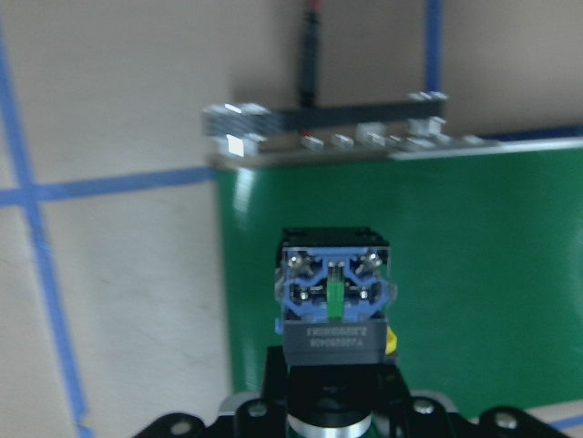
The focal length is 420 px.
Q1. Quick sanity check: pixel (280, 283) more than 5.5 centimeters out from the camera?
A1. Yes.

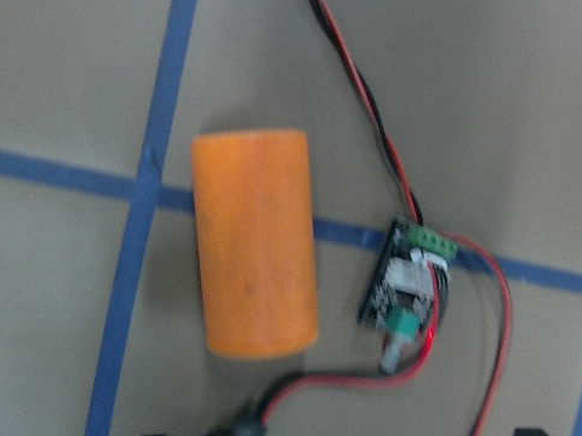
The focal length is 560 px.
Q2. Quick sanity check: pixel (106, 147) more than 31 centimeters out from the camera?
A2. No.

